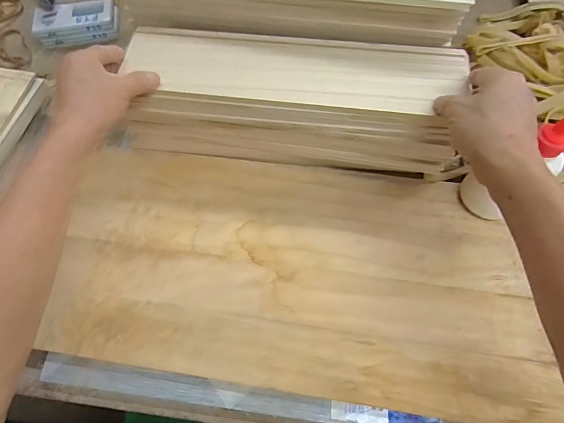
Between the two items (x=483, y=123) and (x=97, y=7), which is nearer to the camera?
(x=483, y=123)

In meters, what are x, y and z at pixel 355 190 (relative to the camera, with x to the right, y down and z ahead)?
(0.087, -0.026, 0.434)

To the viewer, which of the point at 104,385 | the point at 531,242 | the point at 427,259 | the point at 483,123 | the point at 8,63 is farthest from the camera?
the point at 8,63

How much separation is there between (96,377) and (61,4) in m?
0.569

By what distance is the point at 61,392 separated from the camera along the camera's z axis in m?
0.352

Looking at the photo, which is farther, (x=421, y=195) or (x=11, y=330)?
(x=421, y=195)

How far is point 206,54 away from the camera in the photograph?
1.329 feet

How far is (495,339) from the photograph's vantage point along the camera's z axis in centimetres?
36.9

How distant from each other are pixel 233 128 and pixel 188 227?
0.425ft

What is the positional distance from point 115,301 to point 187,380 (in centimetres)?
11.4

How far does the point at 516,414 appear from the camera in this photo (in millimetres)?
342

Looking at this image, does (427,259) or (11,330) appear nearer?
(11,330)

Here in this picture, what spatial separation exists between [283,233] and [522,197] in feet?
0.750

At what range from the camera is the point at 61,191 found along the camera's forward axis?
270 millimetres

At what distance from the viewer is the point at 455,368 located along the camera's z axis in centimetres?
35.5

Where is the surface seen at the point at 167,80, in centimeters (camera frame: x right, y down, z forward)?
(-12.6, -14.3, 38.2)

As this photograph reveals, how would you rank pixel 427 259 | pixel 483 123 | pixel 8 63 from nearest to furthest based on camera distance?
1. pixel 483 123
2. pixel 427 259
3. pixel 8 63

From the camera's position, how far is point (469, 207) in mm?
430

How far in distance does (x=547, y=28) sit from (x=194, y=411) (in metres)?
0.630

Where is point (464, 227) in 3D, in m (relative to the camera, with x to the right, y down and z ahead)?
(0.208, 0.018, 0.423)

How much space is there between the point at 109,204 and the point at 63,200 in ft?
0.506

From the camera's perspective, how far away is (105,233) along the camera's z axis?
0.407m

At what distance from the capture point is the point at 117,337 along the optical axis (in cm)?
35.9
